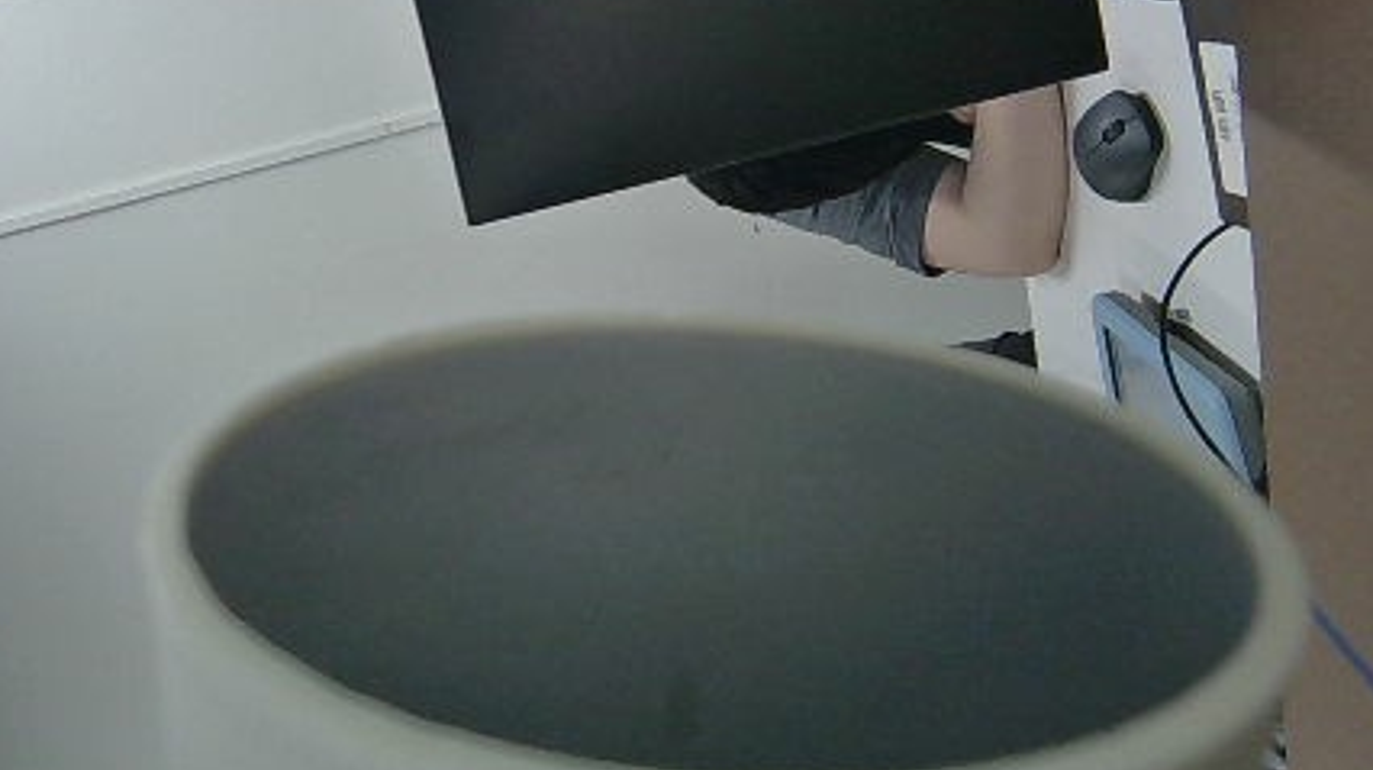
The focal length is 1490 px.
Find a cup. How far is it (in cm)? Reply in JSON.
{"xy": [610, 655], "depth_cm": 15.4}
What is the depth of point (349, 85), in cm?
261.4
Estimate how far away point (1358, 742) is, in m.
0.701
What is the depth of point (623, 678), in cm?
15.4
